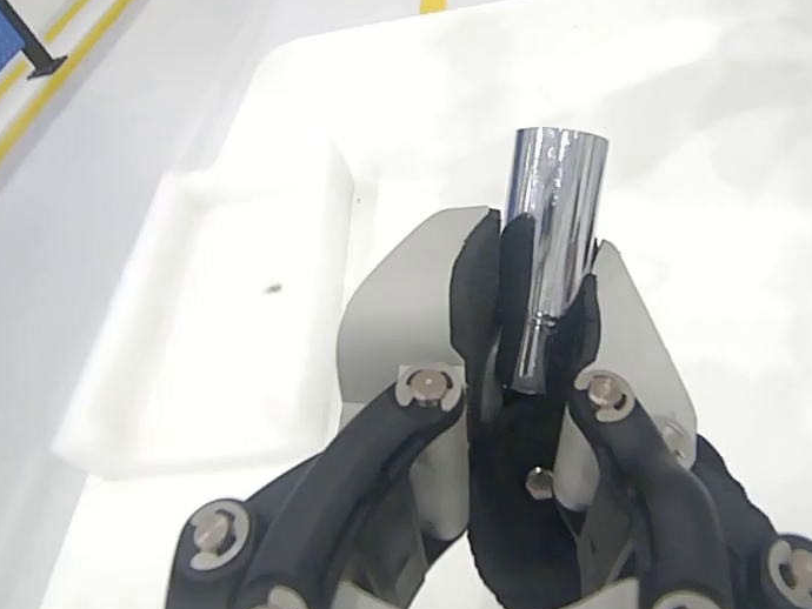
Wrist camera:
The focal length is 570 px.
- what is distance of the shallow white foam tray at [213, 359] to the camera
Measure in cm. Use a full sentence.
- The distance from the camera to the shallow white foam tray at [213, 359] comes out to 39.5cm.
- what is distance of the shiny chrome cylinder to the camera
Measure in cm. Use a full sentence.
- The distance from the camera to the shiny chrome cylinder comes out to 10.9cm.
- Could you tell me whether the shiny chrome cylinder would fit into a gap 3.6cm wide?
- Yes.
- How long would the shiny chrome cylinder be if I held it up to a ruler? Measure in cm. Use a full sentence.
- Along its longest axis, the shiny chrome cylinder measures 5.2cm.
